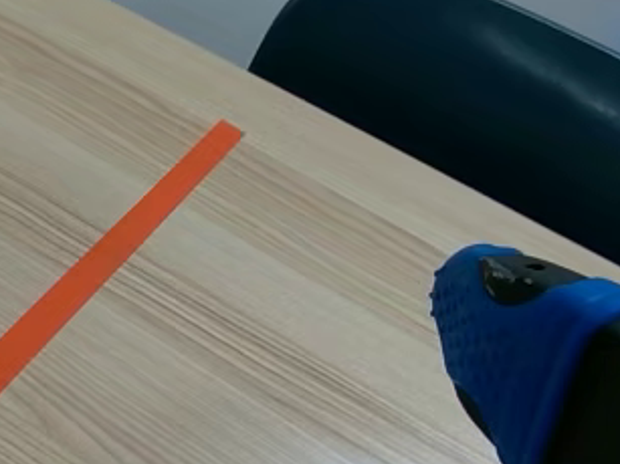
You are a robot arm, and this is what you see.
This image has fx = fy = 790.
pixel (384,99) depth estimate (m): 0.587
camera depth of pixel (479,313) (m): 0.107
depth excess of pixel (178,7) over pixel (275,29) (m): 0.533
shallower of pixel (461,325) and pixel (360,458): pixel (461,325)
